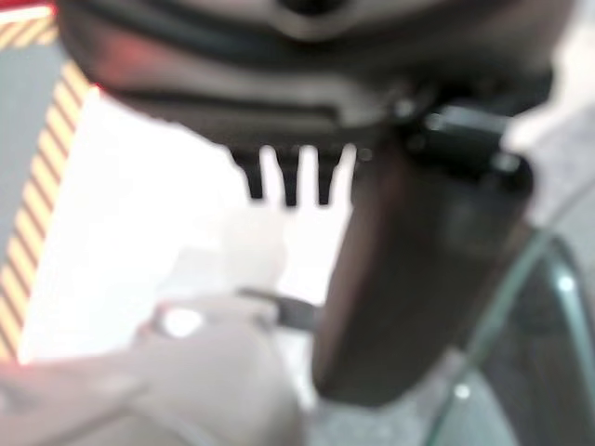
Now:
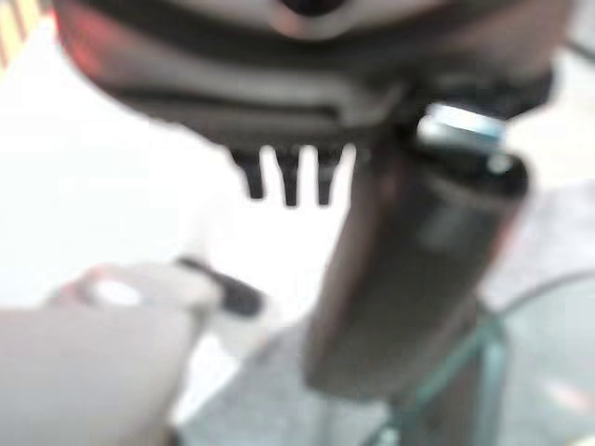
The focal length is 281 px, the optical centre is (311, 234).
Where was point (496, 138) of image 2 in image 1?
on the gripper
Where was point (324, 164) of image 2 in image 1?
on the gripper
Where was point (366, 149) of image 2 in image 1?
on the gripper
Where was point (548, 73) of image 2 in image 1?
on the gripper
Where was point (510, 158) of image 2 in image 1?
on the gripper
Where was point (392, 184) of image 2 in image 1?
on the gripper
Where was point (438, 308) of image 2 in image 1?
on the gripper
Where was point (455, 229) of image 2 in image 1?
on the gripper
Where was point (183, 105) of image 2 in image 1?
on the gripper
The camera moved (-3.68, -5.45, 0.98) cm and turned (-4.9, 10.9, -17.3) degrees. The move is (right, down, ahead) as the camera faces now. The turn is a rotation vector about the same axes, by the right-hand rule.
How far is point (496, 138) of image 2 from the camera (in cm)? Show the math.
Match in image 1: it moves with the camera, so can't triangulate
Depth by eye ≈ 5.0 cm
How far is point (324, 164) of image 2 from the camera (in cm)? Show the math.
Match in image 1: it moves with the camera, so can't triangulate
Depth by eye ≈ 12.8 cm
